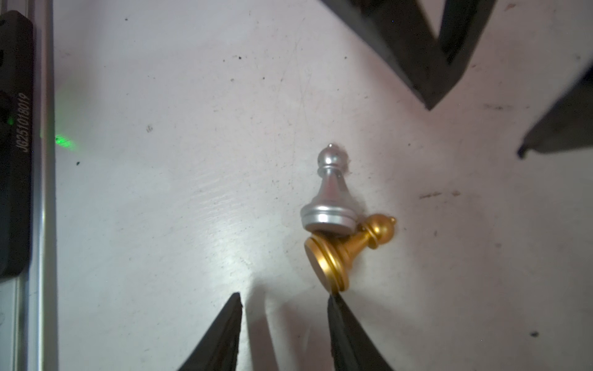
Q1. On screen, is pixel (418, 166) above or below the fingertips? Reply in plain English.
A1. Pixel (418, 166) appears above the fingertips in the shot.

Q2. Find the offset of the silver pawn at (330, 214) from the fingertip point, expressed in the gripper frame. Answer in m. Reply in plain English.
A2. 0.019 m to the right, 0.036 m up and 0.013 m forward to get there.

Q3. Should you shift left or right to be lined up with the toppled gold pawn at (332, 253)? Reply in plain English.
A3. The toppled gold pawn at (332, 253)? right.

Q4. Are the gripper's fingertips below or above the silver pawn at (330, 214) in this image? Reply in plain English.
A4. In the image, the gripper's fingertips are below the silver pawn at (330, 214).

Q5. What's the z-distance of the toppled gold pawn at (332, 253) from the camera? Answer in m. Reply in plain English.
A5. Roughly 0.087 m.

